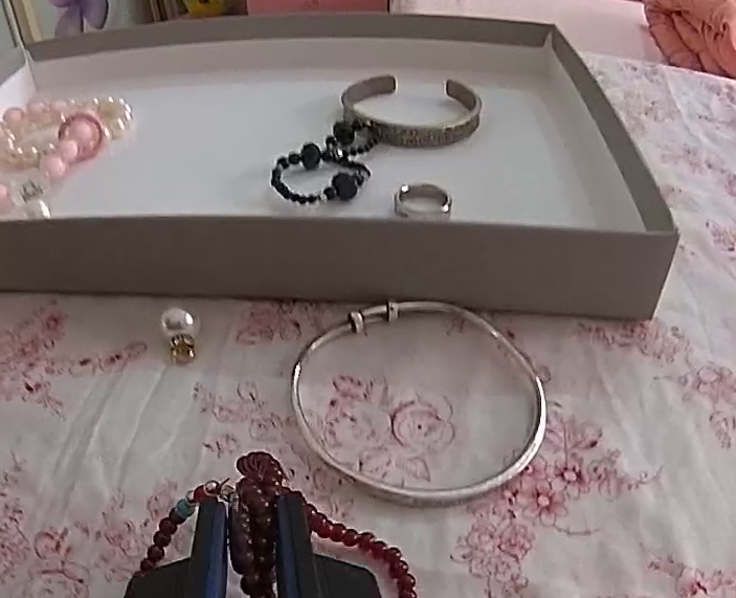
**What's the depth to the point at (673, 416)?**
approximately 17.5 centimeters

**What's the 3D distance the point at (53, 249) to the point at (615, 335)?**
approximately 18.7 centimeters

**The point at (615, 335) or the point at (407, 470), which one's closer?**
the point at (407, 470)

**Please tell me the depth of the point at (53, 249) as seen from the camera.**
approximately 19.8 centimeters

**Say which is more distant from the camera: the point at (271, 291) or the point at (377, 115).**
the point at (377, 115)

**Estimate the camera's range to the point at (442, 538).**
approximately 14.8 centimeters

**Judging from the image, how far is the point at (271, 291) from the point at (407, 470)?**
approximately 7.5 centimeters

